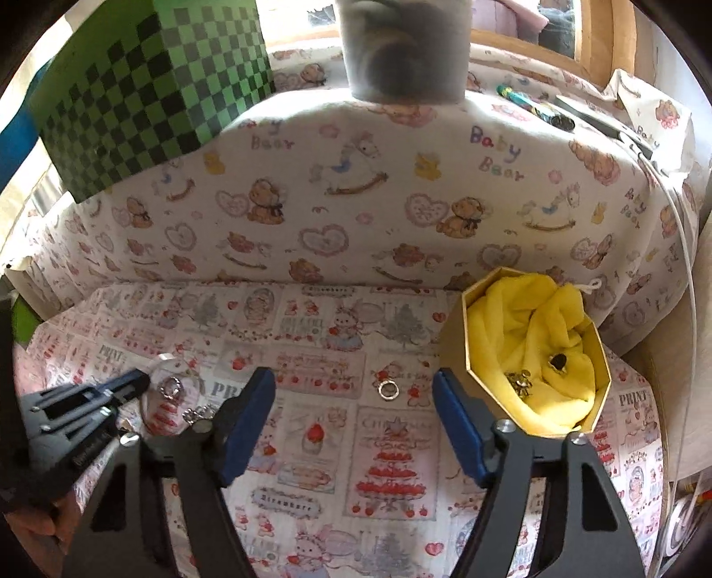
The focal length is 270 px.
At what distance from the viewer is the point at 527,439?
0.061m

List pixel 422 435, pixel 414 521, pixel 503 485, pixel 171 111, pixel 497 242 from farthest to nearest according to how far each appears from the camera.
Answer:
pixel 497 242 > pixel 422 435 > pixel 414 521 > pixel 171 111 > pixel 503 485

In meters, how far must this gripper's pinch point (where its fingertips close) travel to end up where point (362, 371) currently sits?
0.054

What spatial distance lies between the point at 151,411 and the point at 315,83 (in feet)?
1.020

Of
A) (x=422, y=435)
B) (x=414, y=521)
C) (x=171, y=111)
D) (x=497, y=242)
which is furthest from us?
(x=497, y=242)

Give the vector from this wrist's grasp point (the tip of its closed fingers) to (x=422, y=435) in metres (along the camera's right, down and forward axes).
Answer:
(0.041, 0.047, 0.019)

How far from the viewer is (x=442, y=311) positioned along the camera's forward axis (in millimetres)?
206

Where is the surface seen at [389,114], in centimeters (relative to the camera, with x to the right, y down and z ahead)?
(1.8, -9.6, 11.6)

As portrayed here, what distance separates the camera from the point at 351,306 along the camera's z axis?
0.704 feet

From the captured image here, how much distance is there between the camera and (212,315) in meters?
0.221

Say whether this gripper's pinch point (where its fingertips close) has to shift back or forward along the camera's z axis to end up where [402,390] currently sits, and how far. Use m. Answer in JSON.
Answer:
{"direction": "forward", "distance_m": 0.042}

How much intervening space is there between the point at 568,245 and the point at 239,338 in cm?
26.5

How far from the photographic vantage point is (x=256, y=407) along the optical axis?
8.8cm

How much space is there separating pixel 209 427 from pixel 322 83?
251 millimetres

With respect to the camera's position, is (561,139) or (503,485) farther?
(561,139)

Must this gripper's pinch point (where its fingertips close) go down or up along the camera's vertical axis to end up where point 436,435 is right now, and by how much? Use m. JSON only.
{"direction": "down", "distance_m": 0.047}

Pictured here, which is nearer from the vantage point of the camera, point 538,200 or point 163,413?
point 538,200

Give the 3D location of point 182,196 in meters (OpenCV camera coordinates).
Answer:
(-0.129, -0.078, 0.165)

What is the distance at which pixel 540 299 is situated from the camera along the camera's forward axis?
160 millimetres

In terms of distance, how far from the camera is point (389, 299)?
0.216 meters

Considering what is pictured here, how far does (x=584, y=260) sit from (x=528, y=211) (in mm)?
82

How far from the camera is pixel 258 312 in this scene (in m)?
0.219

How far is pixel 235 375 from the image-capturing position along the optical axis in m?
0.186

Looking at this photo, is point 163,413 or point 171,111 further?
point 163,413

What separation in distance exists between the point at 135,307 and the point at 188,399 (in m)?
0.149

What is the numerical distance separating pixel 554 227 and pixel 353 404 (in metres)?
0.180

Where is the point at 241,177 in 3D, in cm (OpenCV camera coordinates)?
(-7.2, -7.9, 15.3)
